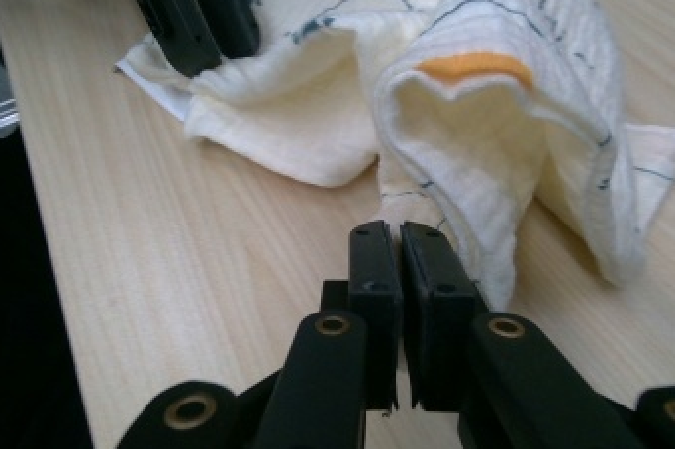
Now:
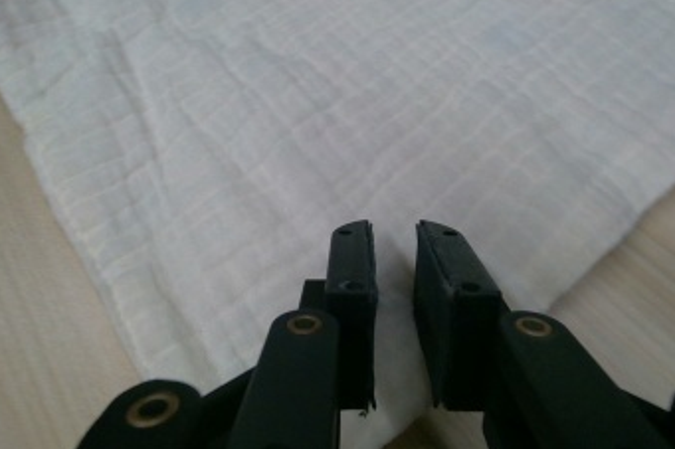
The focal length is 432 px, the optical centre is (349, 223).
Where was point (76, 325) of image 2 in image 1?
[333, 251]
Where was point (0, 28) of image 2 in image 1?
hidden
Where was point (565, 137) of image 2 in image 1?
out of view
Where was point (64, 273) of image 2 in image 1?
[319, 214]
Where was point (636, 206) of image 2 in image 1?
out of view
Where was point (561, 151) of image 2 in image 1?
out of view
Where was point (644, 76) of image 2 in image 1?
out of view
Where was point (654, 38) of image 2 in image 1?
out of view
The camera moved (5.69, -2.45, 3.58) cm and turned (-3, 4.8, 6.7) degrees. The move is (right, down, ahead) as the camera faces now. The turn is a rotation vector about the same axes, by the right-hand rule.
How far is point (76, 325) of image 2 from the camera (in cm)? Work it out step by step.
Match in image 1: (333, 251)
Lens distortion: small
With the camera's turn undone = (333, 251) rotated by (3, -4.8, -6.7) degrees = (299, 232)
Parallax in x = 299 - 76 = 223 px
Pixels from centre = 299 - 349 = -50 px
Depth = (focal length × move right - pixels from centre × move ahead) / parallax = (432 × 5.69 - (-50) × 3.58) / 223 = (2458.08 - (-179)) / 223 = 2637.08 / 223 = 11.8 cm
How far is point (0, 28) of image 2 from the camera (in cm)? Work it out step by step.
Match in image 1: hidden, so can't triangulate
Depth by eye ≈ 17.4 cm
